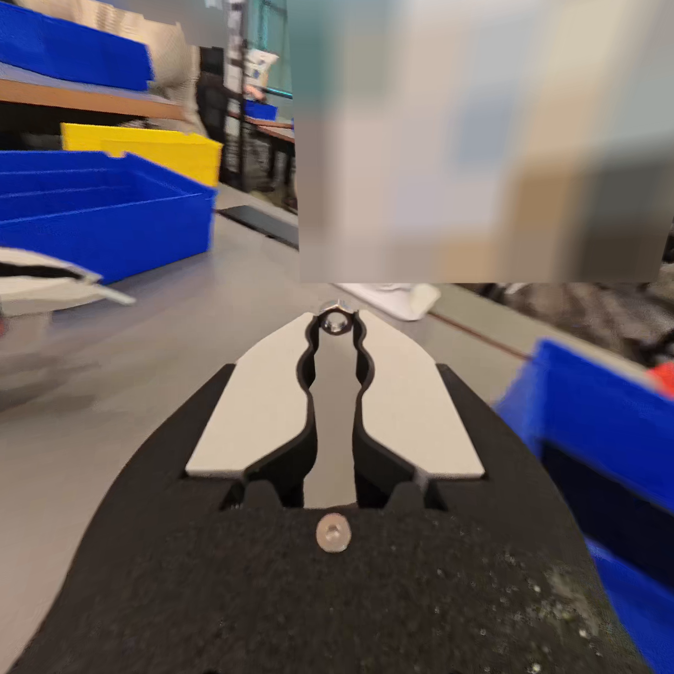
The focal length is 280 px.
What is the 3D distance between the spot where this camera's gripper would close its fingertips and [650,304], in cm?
486.1

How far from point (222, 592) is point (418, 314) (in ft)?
1.608

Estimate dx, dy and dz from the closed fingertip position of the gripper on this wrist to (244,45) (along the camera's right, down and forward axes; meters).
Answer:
(-0.292, -0.913, 0.750)

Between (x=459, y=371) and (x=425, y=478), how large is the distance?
1.269 ft

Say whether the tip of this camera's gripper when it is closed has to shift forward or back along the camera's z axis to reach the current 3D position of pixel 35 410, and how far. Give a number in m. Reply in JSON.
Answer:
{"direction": "forward", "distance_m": 0.097}

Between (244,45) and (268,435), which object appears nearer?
(268,435)

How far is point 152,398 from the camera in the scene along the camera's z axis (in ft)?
0.898

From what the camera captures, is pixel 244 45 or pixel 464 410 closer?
pixel 464 410

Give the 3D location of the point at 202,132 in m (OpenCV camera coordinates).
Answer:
(-0.596, -0.904, 1.252)

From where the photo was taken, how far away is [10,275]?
0.209m

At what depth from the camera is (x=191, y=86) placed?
3.743 feet

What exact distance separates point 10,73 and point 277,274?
0.666 m

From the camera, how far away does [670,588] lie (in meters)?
0.240

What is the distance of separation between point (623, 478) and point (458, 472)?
0.444 metres

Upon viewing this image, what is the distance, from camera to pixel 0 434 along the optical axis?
0.222m

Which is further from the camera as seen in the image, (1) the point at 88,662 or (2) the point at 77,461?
(2) the point at 77,461

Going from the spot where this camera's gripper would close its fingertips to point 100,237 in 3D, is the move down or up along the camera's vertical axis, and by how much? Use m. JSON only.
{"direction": "up", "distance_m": 0.109}

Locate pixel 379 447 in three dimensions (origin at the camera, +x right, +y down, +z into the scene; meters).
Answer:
(0.010, 0.026, 0.068)

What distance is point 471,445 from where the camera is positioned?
6.8 cm

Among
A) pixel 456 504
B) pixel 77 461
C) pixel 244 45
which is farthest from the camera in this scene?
pixel 244 45

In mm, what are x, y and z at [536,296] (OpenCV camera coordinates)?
(1895, -386, 2690)

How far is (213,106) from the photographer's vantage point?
1.338m

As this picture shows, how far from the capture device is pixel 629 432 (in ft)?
1.049

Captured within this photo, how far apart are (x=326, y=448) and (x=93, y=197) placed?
0.565 m

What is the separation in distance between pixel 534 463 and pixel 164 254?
50.1 centimetres

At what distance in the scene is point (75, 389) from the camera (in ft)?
0.860

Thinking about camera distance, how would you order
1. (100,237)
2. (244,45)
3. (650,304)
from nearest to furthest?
(100,237)
(244,45)
(650,304)
